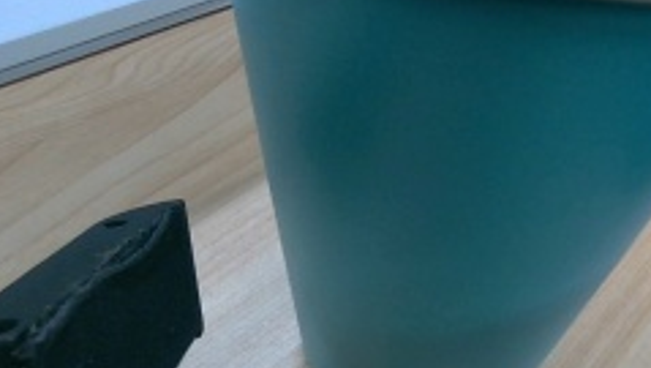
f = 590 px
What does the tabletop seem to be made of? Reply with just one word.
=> Wood
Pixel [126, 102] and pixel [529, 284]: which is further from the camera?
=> pixel [126, 102]
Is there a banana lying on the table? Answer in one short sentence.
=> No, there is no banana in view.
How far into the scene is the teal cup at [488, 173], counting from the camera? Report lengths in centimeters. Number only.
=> 7.1
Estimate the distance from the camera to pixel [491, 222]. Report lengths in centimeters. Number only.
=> 7.7
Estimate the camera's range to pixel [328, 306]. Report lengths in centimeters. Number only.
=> 10.8
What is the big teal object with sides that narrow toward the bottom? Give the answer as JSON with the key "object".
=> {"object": "cup"}
